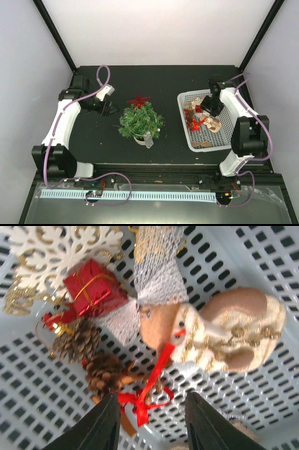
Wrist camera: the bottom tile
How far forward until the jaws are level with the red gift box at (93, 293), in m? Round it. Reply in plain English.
The fingertips would draw level with the red gift box at (93, 293) after a forward move of 0.06m.
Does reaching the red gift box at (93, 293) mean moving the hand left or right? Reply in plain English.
Compared with the jaws, the red gift box at (93, 293) is off to the left.
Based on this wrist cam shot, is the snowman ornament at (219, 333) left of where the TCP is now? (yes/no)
no
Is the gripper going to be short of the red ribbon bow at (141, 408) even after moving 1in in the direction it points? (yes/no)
yes
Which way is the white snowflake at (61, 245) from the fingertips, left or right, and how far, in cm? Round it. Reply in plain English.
Relative to the jaws, the side-to-side position of the white snowflake at (61, 245) is 6cm left.
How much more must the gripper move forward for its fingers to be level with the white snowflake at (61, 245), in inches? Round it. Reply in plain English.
The approach-axis offset between the TCP and the white snowflake at (61, 245) is 3in.
